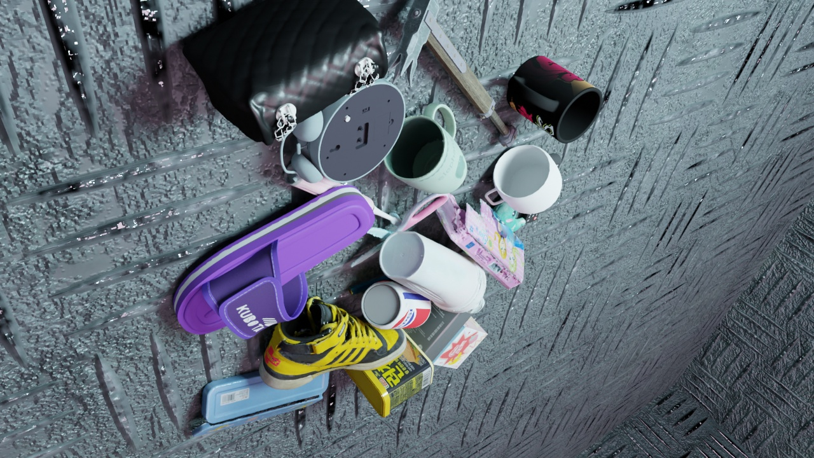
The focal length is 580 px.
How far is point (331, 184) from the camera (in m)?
0.728
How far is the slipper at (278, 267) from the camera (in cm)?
68.5
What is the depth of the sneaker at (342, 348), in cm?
85.8
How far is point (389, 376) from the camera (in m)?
0.918
